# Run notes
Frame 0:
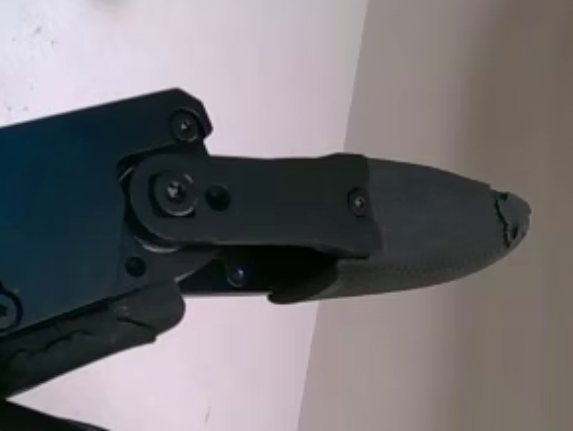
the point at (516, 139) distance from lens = 791 millimetres
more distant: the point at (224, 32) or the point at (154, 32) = the point at (224, 32)
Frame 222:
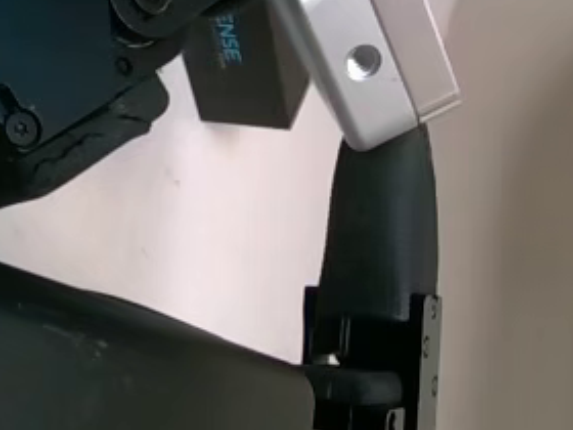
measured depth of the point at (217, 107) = 314 millimetres
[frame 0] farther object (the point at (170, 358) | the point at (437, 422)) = the point at (437, 422)
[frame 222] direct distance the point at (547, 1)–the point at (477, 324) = 402 millimetres
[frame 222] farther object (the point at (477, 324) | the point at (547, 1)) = the point at (547, 1)
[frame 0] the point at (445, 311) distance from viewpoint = 728 millimetres
